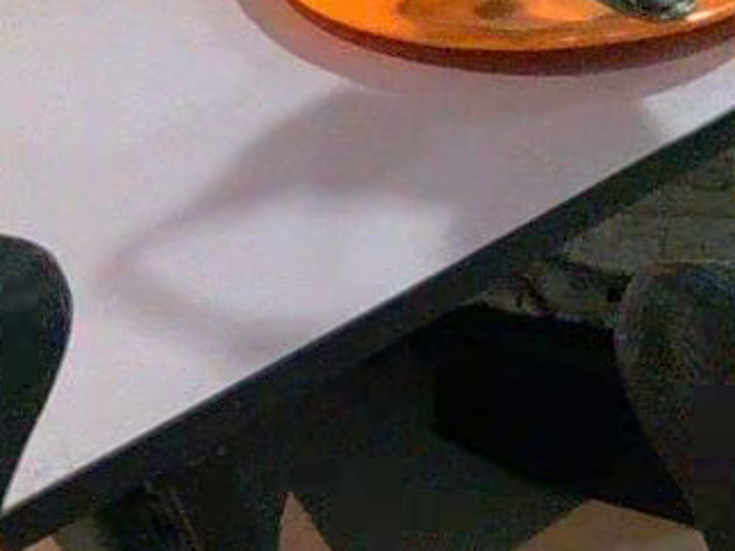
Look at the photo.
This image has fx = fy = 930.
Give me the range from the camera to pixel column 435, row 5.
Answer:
36.2 centimetres
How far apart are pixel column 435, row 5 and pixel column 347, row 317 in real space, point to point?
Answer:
15.9 centimetres
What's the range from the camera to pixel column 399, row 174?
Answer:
30.0 centimetres
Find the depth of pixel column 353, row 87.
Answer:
33.8 centimetres
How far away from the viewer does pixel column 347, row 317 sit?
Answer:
25.9 centimetres
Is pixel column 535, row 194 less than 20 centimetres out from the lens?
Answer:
no
